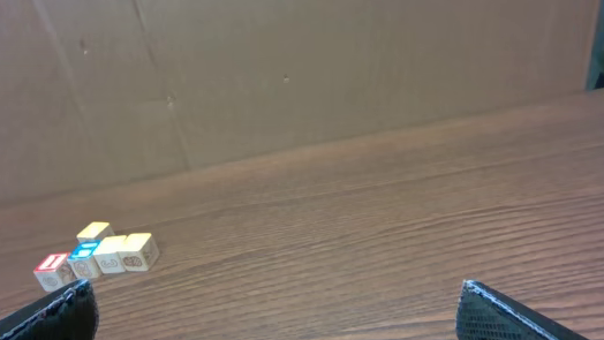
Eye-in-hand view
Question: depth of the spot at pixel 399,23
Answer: The picture puts the spot at pixel 399,23 at a depth of 55.9 centimeters.

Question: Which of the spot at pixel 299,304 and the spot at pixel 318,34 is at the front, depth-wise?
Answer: The nearer to the camera, of the spot at pixel 299,304 and the spot at pixel 318,34, is the spot at pixel 299,304.

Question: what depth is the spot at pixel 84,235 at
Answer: The distance between the lens and the spot at pixel 84,235 is 44.0 centimeters.

